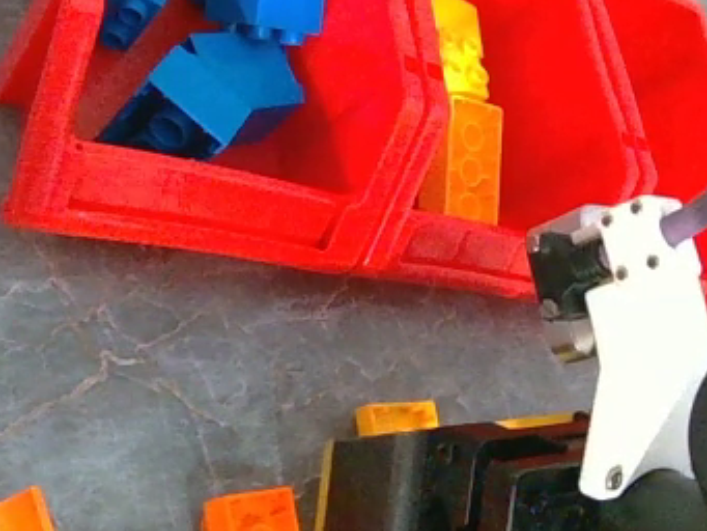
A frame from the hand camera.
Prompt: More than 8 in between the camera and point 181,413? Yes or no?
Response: yes

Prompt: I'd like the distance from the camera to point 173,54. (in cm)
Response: 24.9 cm

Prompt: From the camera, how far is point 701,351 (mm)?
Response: 223 mm

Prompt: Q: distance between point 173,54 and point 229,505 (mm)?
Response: 137 mm

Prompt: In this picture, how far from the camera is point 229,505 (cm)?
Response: 24.5 cm

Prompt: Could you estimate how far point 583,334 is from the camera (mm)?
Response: 219 mm

